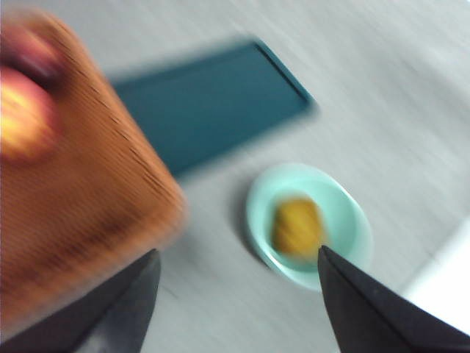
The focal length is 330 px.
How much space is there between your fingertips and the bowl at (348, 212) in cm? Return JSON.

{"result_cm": 25.8}

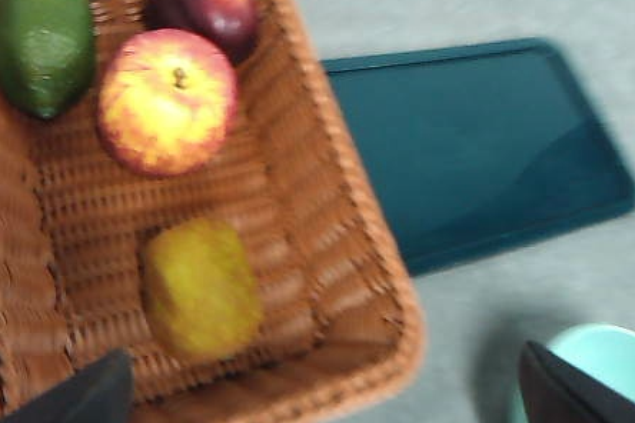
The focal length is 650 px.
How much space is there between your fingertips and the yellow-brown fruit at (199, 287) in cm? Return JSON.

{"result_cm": 18.7}

